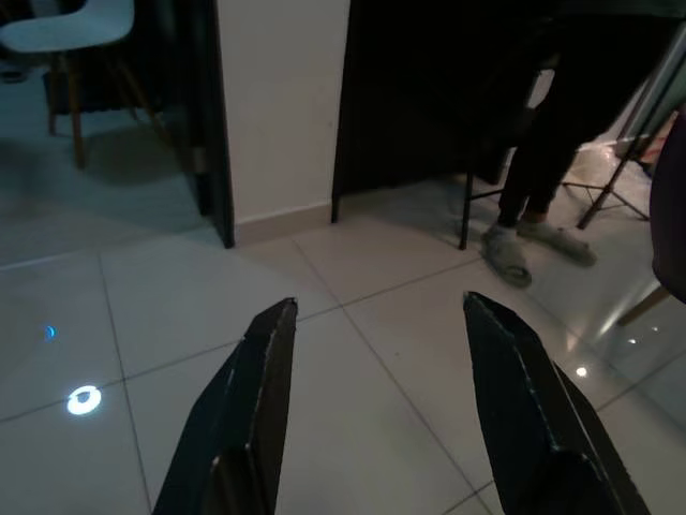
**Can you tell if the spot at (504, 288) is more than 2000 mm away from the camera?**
no

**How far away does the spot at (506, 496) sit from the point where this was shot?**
It's about 78 mm away.

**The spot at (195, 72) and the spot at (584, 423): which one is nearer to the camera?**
Pretty sure it's the spot at (584, 423).

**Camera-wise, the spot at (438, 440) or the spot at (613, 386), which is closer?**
Going with the spot at (438, 440).

